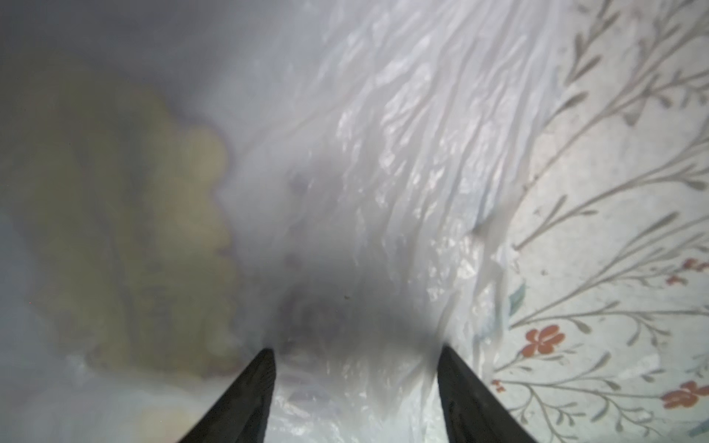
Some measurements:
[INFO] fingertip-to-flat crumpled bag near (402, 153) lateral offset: right by 0.012 m
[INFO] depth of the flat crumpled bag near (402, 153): 0.063 m
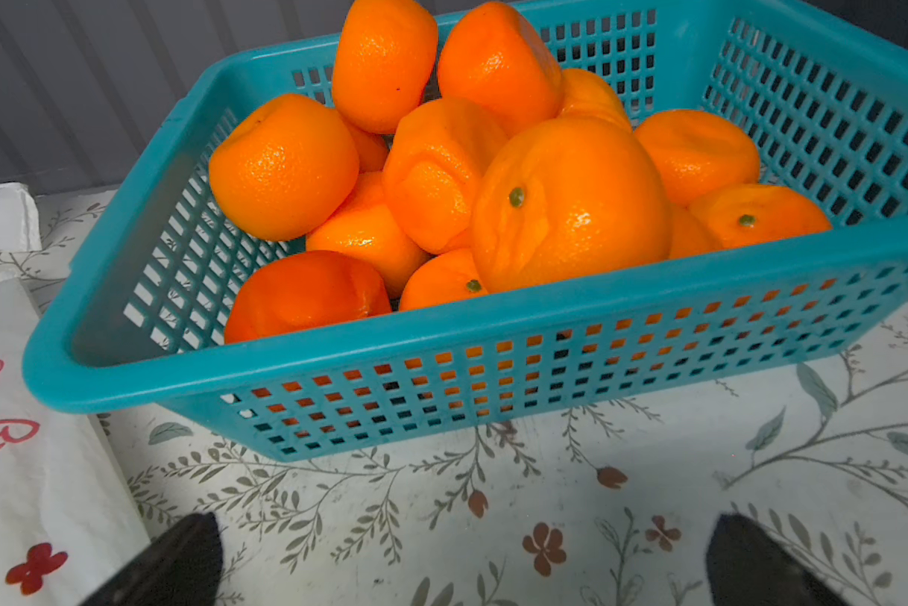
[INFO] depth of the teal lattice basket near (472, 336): 0.141 m
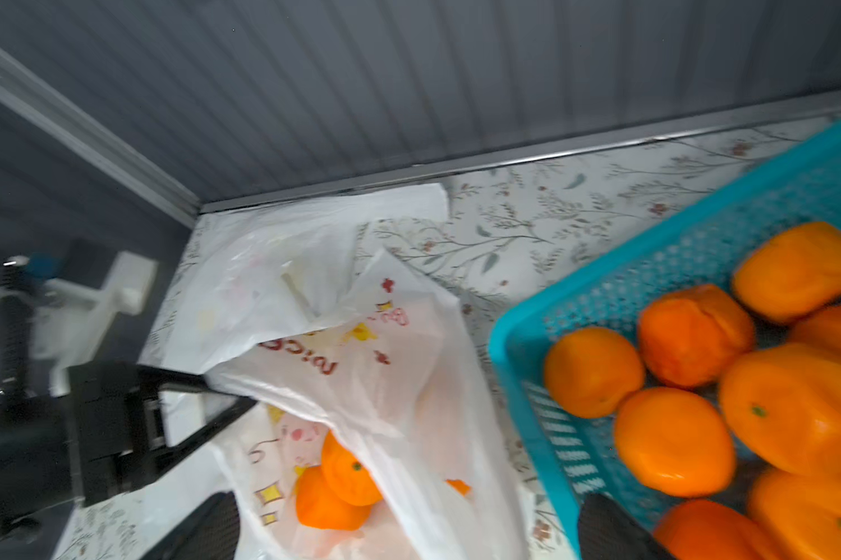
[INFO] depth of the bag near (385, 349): 0.346 m
